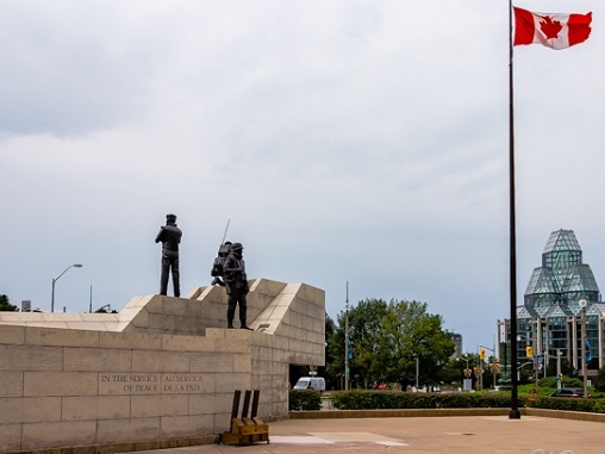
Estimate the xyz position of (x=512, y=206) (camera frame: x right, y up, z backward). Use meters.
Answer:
(7.59, 0.73, -27.25)

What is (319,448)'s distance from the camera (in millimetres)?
16163

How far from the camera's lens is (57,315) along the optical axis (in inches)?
845

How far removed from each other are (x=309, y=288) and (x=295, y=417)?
4.97 meters

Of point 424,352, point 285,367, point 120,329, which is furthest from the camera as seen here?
point 424,352

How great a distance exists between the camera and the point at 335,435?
19660 mm

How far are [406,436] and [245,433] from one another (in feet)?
17.3

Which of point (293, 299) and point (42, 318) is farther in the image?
point (293, 299)

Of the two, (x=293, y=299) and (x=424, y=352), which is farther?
(x=424, y=352)

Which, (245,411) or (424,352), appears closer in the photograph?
(245,411)

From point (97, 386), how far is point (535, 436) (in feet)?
37.7

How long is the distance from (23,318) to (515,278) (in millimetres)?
16021

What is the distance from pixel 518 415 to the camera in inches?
1078

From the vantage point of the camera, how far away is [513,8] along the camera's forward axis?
90.7ft

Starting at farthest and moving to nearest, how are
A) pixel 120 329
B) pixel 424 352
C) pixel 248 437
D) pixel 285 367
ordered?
pixel 424 352
pixel 285 367
pixel 120 329
pixel 248 437

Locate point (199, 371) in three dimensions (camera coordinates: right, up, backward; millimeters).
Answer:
(-2323, -3255, -17228)

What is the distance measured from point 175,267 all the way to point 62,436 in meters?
9.69

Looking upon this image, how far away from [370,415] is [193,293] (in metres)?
8.78

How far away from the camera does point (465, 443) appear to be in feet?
58.6

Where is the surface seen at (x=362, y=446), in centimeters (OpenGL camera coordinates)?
(133, -486, -1680)

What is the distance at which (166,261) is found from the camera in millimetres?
23730

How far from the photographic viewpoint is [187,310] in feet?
77.4

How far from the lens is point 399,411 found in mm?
29418
